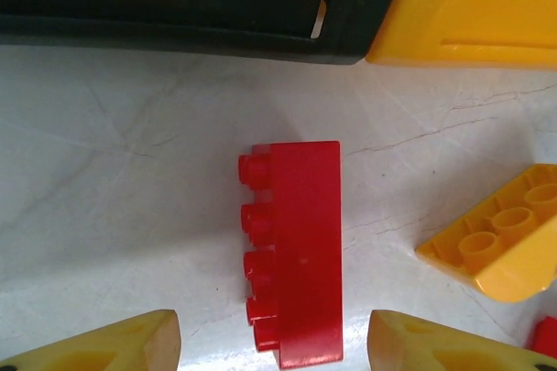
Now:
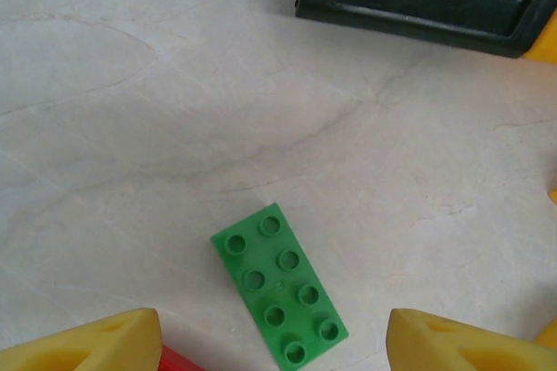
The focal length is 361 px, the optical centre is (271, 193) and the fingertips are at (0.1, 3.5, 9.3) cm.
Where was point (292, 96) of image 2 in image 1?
out of view
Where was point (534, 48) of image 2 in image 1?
[379, 50]
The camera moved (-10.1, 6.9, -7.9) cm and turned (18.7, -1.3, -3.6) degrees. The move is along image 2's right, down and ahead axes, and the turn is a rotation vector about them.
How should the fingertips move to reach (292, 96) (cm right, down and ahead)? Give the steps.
Match in image 1: out of view, so can't triangulate
Depth by eye ≈ 18.5 cm
Right of the camera = (x − centre x) × depth / focal length = (292 − 271) × 18.5 / 361 = 1.1 cm
Down from the camera = (y − centre y) × depth / focal length = (96 − 193) × 18.5 / 361 = -5.0 cm
Offset = (right, down, depth) − fingertips = (1.1, -5.0, 18.5) − (0.1, 3.5, 9.3) = (1.0, -8.5, 9.2) cm
Would closing now pinch that exact spot? no
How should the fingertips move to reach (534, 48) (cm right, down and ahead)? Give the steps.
Match in image 1: (379, 50)
Lens distortion: small
With the camera's turn undone = (379, 50) rotated by (-18.7, 1.3, 3.6) degrees = (385, 181)
Disparity in x = 385 − 534 = -149 px
Pixels from centre = 385 − 271 = 114 px
Depth = (focal length × move right − pixels from centre × move ahead) / disparity = (361 × (-10.1) − 114 × (-7.9)) / (-149) = (-3646.1 − (-900.6)) / (-149) = -2745.5 / (-149) = 18.4 cm
Right of the camera ≈ 13.6 cm
Down from the camera ≈ -7.6 cm
Offset = (right, down, depth) − fingertips = (13.6, -7.6, 18.4) − (0.1, 3.5, 9.3) = (13.5, -11.1, 9.1) cm
Would closing now pinch that exact spot? no
